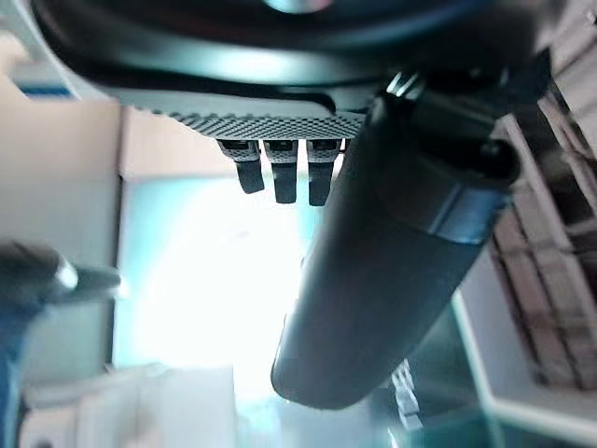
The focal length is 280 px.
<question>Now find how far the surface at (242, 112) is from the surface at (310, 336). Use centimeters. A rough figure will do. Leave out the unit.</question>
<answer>5</answer>
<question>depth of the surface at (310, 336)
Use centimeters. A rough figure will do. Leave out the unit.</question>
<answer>6</answer>
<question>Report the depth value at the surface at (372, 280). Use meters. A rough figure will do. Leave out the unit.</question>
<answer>0.05</answer>
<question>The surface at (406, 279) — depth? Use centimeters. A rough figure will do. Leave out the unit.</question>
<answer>5</answer>
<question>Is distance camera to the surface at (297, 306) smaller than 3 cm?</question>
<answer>nope</answer>
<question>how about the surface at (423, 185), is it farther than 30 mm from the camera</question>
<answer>yep</answer>
